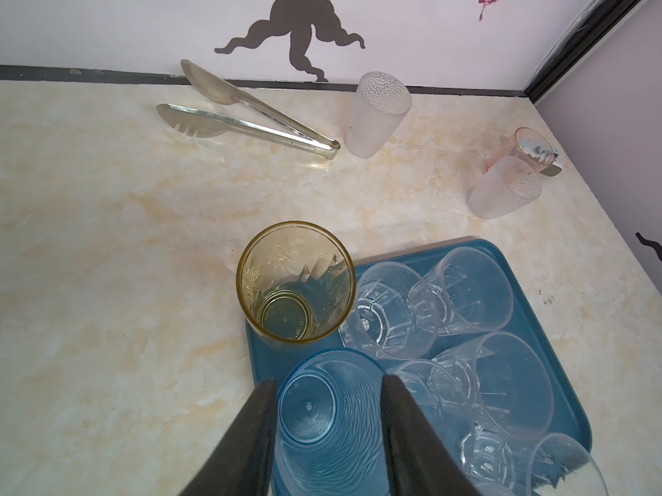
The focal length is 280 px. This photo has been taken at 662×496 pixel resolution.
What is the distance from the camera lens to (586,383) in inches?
15.56

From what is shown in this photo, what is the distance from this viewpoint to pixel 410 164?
1.528ft

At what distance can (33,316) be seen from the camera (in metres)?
0.260

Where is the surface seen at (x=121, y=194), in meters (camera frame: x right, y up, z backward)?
(-0.245, 0.059, -0.323)

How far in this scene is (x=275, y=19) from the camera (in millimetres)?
410

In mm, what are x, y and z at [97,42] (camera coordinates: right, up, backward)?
(-317, 262, -367)

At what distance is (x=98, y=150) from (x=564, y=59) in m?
0.903

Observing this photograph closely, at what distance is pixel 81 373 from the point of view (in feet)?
0.838

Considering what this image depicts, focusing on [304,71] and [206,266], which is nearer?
[206,266]

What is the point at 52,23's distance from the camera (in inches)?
13.27

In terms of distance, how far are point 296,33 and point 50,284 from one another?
17.60 inches

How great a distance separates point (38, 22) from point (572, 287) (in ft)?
2.683

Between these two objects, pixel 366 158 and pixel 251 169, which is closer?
pixel 251 169

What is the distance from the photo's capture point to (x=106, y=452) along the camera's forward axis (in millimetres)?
241

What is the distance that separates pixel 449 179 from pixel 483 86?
0.338 meters

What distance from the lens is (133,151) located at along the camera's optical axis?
0.347 m

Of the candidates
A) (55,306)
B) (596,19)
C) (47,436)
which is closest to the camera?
(47,436)

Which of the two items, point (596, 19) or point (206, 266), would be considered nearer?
point (206, 266)

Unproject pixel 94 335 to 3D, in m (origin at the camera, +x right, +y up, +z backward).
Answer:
(-0.225, -0.077, -0.268)

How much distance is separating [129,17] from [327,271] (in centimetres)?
41.7

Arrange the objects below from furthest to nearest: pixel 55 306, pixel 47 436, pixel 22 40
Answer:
pixel 22 40, pixel 55 306, pixel 47 436

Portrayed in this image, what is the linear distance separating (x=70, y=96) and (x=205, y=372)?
0.374 meters

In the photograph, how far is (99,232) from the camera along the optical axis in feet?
0.991
